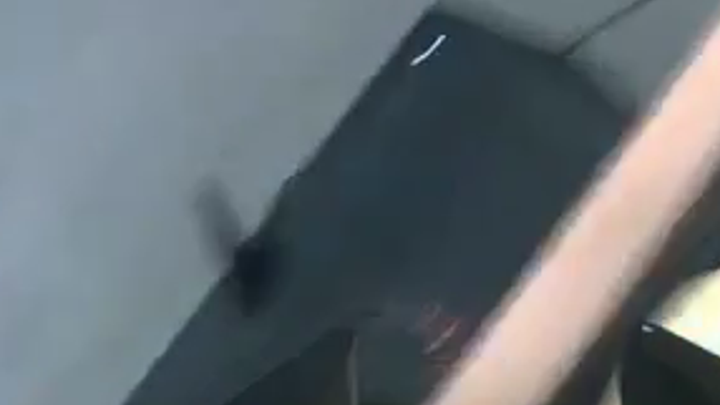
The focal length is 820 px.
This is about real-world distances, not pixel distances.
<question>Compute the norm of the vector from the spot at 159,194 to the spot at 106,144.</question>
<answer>Around 0.12 m</answer>
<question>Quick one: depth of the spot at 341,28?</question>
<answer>Around 1.21 m</answer>
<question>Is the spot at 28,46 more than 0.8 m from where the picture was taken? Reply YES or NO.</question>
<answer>YES</answer>
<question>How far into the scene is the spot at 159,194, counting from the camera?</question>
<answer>Around 1.21 m</answer>
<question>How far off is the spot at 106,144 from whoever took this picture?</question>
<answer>Around 1.25 m</answer>
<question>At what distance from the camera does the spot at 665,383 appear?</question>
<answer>Around 0.09 m</answer>
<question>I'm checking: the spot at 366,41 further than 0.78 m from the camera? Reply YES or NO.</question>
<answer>YES</answer>
